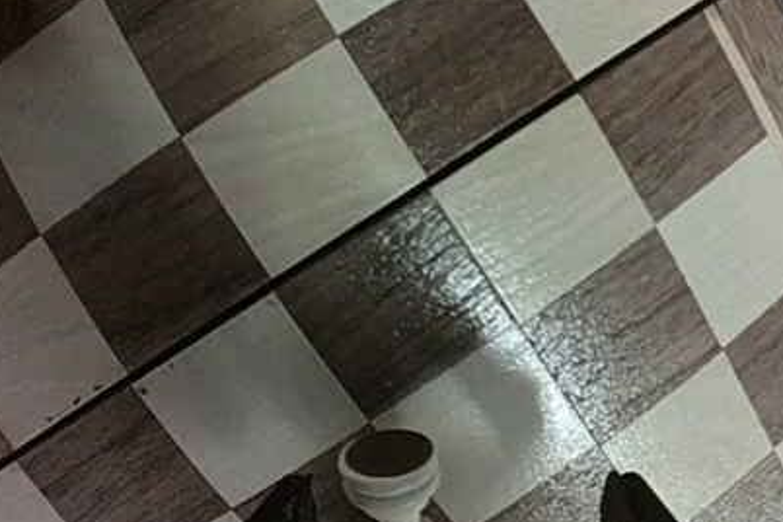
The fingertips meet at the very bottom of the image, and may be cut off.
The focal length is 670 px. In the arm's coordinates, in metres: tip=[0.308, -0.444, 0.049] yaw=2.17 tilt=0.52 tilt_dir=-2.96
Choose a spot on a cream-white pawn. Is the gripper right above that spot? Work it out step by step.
Cream-white pawn: pixel (392, 478)
Going straight down, the gripper lands at: (444, 467)
Gap right in the image ≈ -0.011 m
Gap up in the image ≈ 0.005 m
Image right, in the arm's axes = (cos(yaw), sin(yaw)) = (cos(2.17), sin(2.17)) = (-0.564, 0.826)
Image up, in the arm's axes = (-sin(yaw), cos(yaw)) = (-0.826, -0.564)
Move = gap right * image right + gap up * image up = -0.011 * (-0.564, 0.826) + 0.005 * (-0.826, -0.564) = (0.002, -0.012) m
New position = tip + move = (0.308, -0.444) + (0.002, -0.012) = (0.310, -0.456) m
Length of the move = sqrt(0.002^2 + (-0.012)^2) = 0.012 m
Lined up (within 0.02 m)? 0.012 < 0.02, so yes
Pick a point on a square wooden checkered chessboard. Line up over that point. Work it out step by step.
Square wooden checkered chessboard: pixel (382, 113)
Going straight down, the gripper lands at: (444, 467)
Gap right in the image ≈ -0.010 m
Gap up in the image ≈ 0.061 m
Image right, in the arm's axes = (cos(yaw), sin(yaw)) = (cos(2.17), sin(2.17)) = (-0.564, 0.826)
Image up, in the arm's axes = (-sin(yaw), cos(yaw)) = (-0.826, -0.564)
Move = gap right * image right + gap up * image up = -0.010 * (-0.564, 0.826) + 0.061 * (-0.826, -0.564) = (-0.045, -0.043) m
New position = tip + move = (0.308, -0.444) + (-0.045, -0.043) = (0.263, -0.487) m
Length of the move = sqrt((-0.045)^2 + (-0.043)^2) = 0.062 m
Lined up to begin with (within 0.02 m)? 0.062 >= 0.02, so no
